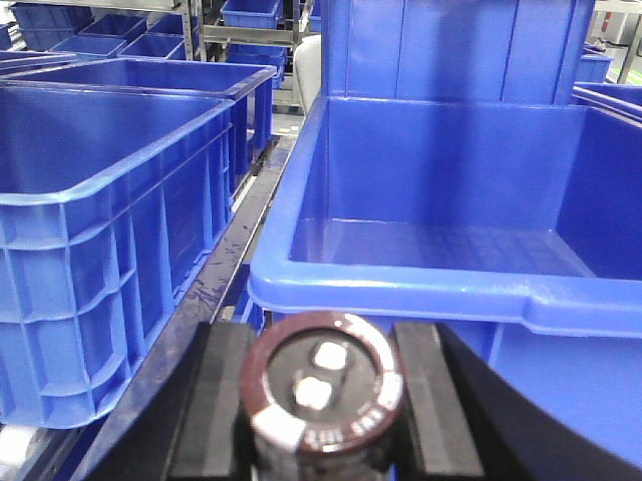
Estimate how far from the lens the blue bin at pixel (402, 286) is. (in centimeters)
Roughly 20.1 cm
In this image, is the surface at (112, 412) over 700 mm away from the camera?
No
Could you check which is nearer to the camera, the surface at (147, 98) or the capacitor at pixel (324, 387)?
The capacitor at pixel (324, 387)
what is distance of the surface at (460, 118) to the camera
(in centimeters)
Roughly 60.6 cm
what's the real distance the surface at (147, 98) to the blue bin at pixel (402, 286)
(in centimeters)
Roughly 51.9 cm
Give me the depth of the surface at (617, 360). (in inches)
Roughly 8.7 in
